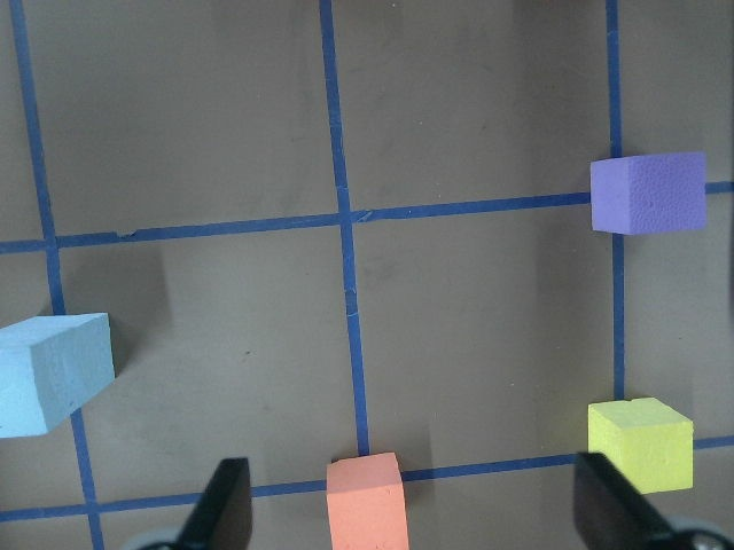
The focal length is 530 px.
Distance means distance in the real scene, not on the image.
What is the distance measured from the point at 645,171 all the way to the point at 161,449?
459 millimetres

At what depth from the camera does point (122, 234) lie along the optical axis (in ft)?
1.46

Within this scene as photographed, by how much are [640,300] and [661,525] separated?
1.347 ft

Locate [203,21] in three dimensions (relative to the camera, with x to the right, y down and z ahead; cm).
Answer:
(-13.2, -20.3, 42.5)

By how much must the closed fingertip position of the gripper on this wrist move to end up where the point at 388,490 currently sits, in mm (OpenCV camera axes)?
(3, 114, 263)

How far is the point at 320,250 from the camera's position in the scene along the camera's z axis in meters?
0.46

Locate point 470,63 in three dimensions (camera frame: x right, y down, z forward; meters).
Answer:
(0.084, -0.175, 0.442)

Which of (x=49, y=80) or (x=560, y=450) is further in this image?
(x=560, y=450)

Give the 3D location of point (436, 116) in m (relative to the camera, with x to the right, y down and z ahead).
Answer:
(0.056, -0.133, 0.446)

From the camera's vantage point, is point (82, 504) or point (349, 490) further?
point (82, 504)

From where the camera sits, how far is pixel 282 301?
0.46m

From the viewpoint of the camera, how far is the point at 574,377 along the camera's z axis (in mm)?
483

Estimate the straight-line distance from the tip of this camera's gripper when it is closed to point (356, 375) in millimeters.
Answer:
314

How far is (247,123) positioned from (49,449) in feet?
1.09

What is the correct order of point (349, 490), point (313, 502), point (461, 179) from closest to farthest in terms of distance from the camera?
1. point (349, 490)
2. point (461, 179)
3. point (313, 502)

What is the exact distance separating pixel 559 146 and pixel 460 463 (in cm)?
29.5

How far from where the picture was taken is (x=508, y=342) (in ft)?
1.56

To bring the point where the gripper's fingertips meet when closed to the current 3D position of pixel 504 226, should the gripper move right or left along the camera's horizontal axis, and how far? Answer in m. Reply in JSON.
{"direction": "right", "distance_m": 0.105}

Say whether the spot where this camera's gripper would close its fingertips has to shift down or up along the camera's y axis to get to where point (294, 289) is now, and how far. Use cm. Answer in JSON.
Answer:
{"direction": "up", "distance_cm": 4.5}

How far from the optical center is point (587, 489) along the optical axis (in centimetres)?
13.5

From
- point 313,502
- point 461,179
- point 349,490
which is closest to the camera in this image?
point 349,490

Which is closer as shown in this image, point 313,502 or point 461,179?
point 461,179

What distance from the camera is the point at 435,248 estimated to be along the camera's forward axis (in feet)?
1.51

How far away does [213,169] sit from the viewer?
0.44 m

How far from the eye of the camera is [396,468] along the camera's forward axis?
1.485 feet

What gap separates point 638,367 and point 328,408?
28.4cm

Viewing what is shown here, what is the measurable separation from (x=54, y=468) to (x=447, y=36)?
19.77 inches
